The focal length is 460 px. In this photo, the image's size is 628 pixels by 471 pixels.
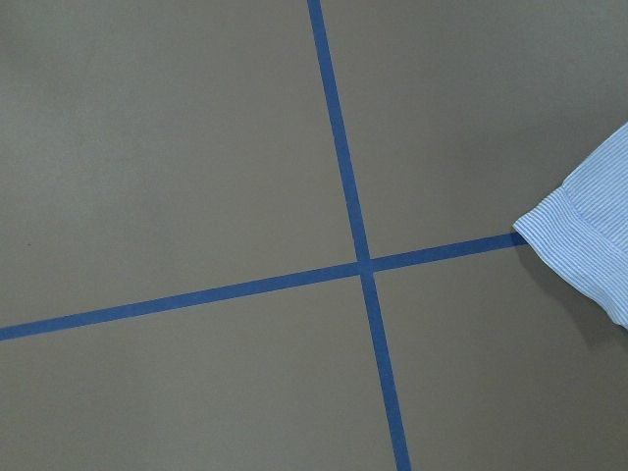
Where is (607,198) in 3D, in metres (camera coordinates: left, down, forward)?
(-0.207, -0.028, 0.321)

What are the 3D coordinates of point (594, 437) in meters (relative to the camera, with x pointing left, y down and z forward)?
(-0.190, 0.136, 0.309)

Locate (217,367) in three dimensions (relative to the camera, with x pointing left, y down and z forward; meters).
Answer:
(0.074, 0.098, 0.346)

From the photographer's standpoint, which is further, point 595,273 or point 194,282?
point 194,282

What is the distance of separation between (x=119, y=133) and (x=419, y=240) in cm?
25.8

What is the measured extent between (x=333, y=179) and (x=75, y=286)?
224mm

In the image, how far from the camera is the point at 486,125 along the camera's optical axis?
1.119 feet

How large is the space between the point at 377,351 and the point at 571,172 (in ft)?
0.63

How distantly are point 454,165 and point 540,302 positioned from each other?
0.379 ft

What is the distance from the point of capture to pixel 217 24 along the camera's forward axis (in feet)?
1.24

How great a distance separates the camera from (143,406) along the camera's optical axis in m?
0.35

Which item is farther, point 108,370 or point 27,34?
point 27,34

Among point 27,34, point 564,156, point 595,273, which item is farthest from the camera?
point 27,34

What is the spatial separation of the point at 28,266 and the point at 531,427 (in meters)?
0.40

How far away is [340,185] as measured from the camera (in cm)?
35.0

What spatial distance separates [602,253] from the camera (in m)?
0.31

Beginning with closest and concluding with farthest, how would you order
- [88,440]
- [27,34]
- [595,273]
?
[595,273], [88,440], [27,34]

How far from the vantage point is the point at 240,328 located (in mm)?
347

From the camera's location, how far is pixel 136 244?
0.36 metres

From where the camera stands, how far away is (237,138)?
0.36 meters

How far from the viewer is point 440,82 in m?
0.35

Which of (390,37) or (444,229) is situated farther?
(390,37)

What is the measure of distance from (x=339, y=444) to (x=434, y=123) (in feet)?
0.81
